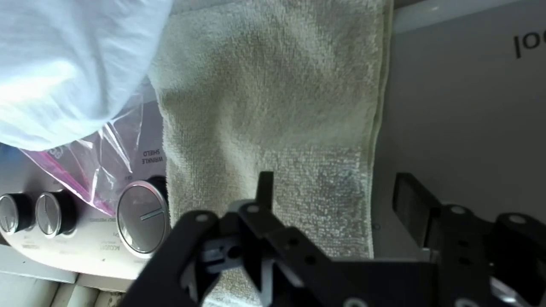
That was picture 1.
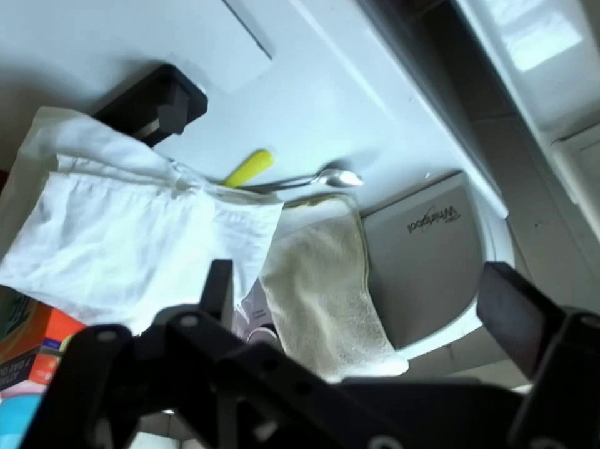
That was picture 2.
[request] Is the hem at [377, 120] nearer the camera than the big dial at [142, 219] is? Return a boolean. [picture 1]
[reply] True
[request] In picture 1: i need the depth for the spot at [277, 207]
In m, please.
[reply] 0.193 m.
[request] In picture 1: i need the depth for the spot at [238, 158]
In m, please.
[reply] 0.214 m.
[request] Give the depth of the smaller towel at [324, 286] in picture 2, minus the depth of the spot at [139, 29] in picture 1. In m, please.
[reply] 0.455 m.
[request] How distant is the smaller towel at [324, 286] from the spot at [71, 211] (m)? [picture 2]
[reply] 0.346 m.
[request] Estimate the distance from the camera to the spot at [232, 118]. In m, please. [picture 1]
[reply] 0.219 m.
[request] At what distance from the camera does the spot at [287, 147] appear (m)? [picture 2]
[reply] 0.517 m.
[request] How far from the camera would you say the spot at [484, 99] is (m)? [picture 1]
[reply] 0.164 m.
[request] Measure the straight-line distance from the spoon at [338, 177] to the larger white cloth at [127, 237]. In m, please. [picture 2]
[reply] 0.253 m.
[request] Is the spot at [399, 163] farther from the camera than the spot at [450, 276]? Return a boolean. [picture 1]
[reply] True
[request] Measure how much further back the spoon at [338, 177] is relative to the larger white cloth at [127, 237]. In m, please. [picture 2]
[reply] 0.112 m.
